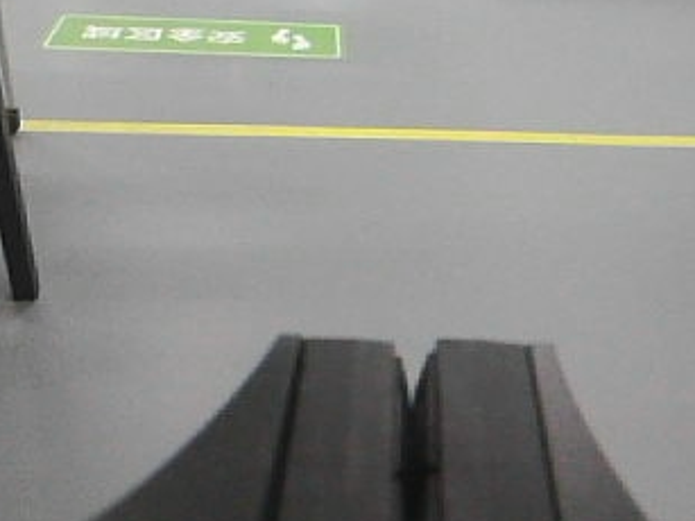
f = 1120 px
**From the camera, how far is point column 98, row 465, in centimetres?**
Its depth is about 149.0 cm.

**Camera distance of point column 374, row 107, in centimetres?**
Looks like 259.5 cm.

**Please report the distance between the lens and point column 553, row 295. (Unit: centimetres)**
It's 188.5 cm away.

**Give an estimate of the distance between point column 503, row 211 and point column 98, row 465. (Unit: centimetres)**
Straight line: 97.7 cm.

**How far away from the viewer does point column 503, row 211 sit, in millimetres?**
2149 mm from the camera.

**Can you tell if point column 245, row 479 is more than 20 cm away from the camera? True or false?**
False

